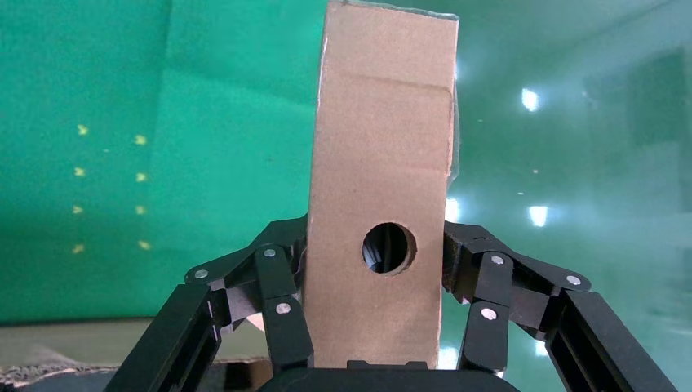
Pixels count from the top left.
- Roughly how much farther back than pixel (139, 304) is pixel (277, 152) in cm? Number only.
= 10.9
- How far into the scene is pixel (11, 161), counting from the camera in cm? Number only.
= 44.9
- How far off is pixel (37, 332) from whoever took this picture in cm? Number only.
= 43.5
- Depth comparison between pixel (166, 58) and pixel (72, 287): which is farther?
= pixel (166, 58)
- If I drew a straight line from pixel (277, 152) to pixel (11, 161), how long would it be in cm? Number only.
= 34.8
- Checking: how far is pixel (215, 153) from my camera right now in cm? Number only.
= 56.2
